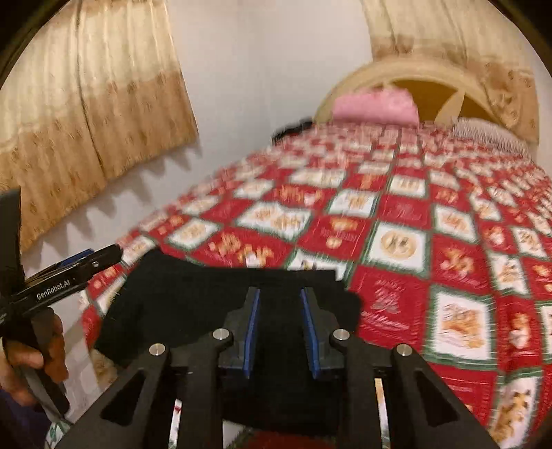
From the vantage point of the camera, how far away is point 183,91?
104.9 centimetres

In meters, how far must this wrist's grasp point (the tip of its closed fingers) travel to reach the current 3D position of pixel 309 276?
0.073

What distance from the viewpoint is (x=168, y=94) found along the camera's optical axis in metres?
0.984

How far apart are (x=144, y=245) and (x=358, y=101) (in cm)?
136.0

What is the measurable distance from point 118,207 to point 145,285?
1136 mm

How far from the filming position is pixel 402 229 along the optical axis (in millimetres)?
270

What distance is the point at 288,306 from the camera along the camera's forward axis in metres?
0.170

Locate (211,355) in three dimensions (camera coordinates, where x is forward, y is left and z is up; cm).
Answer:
(6.3, 2.3, -4.1)

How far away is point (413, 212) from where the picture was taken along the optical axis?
11.62 inches

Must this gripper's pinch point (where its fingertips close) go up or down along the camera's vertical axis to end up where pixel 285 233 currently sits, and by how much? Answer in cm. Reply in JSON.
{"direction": "up", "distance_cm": 4.2}

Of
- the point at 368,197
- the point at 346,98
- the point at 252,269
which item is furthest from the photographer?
the point at 346,98

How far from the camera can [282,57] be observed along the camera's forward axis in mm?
1420

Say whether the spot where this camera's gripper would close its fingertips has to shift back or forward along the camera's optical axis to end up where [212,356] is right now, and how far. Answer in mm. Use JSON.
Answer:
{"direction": "back", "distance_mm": 66}

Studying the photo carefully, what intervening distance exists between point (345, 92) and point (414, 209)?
155.8 centimetres

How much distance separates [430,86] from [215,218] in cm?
166.4

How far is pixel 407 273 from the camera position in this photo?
0.211 m

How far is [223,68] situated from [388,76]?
51.01 inches

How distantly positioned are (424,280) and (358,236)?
0.368ft

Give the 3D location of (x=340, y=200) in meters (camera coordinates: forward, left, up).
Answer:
(0.372, -0.113, 0.069)

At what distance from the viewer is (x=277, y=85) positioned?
5.316ft

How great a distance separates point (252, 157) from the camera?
804 millimetres

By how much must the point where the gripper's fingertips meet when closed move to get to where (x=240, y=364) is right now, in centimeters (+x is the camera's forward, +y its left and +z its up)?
(-6.6, 1.4, -0.7)

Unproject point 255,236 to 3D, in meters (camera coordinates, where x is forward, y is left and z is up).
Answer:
(0.334, 0.037, 0.002)

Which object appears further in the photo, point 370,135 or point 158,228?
point 370,135

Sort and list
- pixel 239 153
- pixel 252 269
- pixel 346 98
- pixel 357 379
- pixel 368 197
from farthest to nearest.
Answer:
pixel 239 153
pixel 346 98
pixel 368 197
pixel 252 269
pixel 357 379

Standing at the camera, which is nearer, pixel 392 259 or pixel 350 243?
pixel 392 259

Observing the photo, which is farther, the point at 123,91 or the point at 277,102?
the point at 277,102
